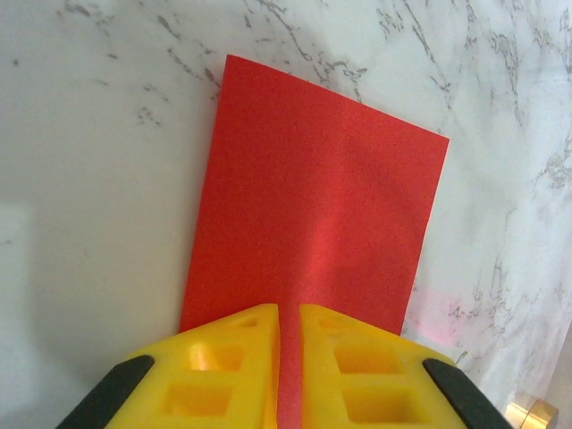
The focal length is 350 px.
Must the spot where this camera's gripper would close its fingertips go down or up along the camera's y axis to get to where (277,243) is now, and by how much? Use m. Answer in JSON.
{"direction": "up", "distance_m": 0.021}

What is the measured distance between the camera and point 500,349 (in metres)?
0.261

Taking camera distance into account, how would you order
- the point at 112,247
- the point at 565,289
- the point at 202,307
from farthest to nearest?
the point at 565,289 → the point at 202,307 → the point at 112,247

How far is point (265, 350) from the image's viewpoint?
66 mm

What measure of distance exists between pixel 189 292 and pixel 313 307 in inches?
1.17

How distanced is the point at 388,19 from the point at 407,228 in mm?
74

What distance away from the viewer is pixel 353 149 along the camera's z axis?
10.6 cm

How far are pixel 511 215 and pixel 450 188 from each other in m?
0.090

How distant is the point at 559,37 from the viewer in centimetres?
18.5

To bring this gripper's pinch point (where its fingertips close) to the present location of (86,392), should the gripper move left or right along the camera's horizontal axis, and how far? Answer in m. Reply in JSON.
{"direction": "left", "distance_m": 0.038}

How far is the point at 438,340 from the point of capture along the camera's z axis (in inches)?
6.88

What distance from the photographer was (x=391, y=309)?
0.139m

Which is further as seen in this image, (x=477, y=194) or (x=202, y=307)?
(x=477, y=194)

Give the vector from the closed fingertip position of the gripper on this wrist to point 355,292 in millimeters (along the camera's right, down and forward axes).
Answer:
(24, -1, 29)

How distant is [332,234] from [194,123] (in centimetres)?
5.8

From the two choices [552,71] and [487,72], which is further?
[552,71]

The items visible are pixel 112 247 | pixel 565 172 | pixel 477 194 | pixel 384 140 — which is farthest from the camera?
pixel 565 172

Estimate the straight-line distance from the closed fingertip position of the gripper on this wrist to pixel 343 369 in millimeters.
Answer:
27

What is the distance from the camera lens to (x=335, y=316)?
8.1 centimetres

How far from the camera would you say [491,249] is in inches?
7.65

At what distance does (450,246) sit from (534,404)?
1.444ft

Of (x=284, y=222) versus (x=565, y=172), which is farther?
(x=565, y=172)

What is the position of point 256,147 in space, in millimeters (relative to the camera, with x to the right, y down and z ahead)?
(-7, -15, 82)

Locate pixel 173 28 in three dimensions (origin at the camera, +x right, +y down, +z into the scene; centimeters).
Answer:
(-1.9, -3.2, 6.0)

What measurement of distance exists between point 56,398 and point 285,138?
0.232ft

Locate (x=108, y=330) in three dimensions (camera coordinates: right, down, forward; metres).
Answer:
(-0.033, 0.022, 0.065)

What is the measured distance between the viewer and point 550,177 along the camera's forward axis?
9.51 inches
